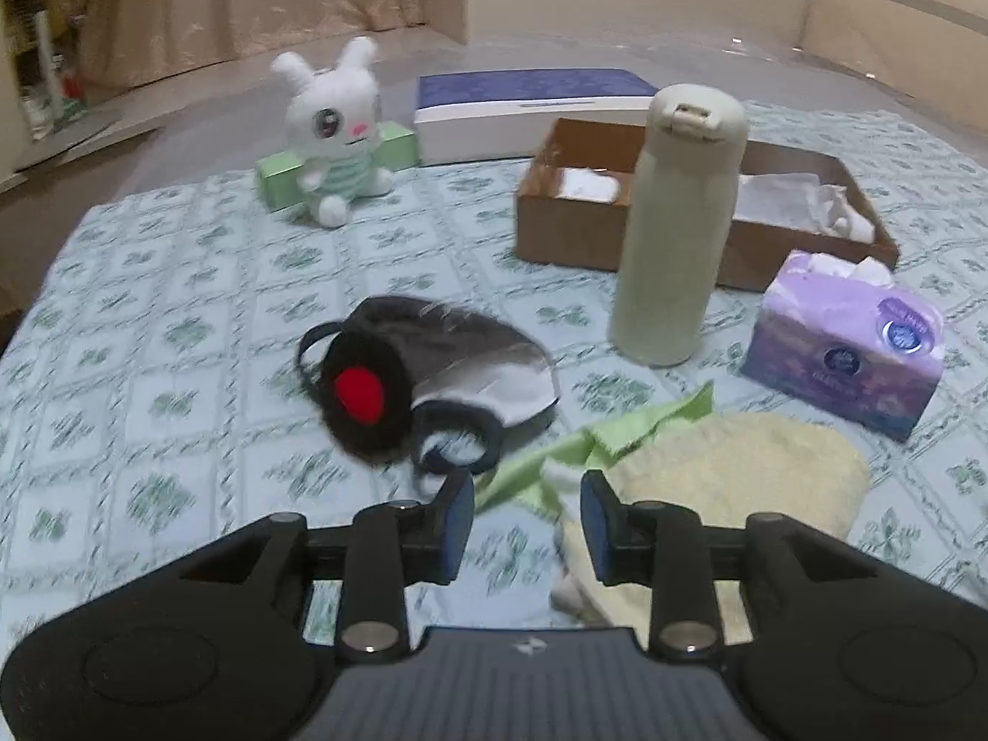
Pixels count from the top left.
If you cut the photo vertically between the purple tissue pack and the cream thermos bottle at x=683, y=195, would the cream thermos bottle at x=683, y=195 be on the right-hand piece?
no
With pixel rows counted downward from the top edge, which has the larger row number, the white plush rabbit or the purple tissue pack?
the purple tissue pack
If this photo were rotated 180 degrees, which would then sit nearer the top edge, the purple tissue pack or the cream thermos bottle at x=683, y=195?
the purple tissue pack
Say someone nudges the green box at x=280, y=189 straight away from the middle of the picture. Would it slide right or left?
left
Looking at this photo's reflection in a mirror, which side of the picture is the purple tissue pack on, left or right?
left
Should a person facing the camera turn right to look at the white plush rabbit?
yes
